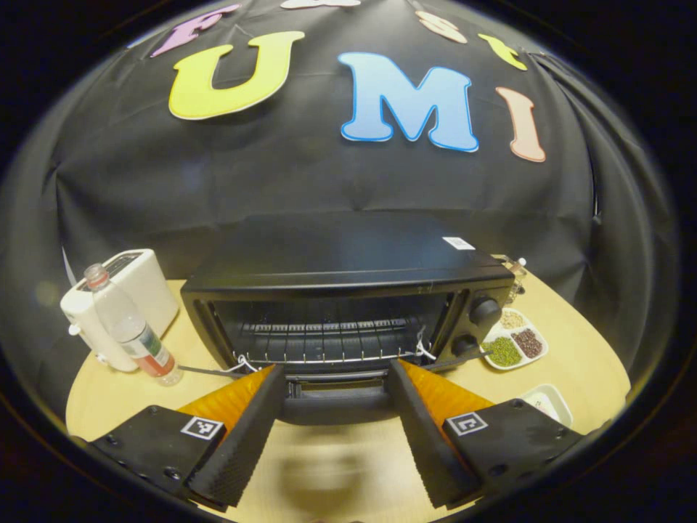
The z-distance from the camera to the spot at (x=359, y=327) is 14.0 in.
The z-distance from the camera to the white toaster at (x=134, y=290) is 10.4 in.
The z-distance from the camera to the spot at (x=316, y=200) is 19.2 in.
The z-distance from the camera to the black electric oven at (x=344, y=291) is 7.4 in.
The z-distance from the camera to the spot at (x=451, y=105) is 16.5 in.
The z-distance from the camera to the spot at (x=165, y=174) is 15.0 in.
